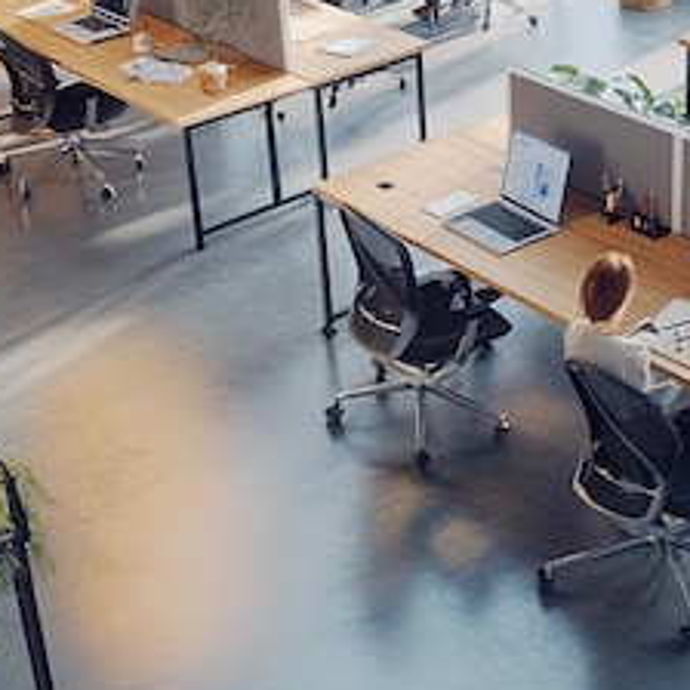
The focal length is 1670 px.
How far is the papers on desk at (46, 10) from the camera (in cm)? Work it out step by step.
Endpoints: (15, 12), (77, 7)
Real size ≈ 34.8 cm
Size in pixels = √((77 - 15)² + (12 - 7)²) = 62 px
Depth = focal length · real size / size in pixels = 1670 · 34.8 / 62 = 937.4 cm
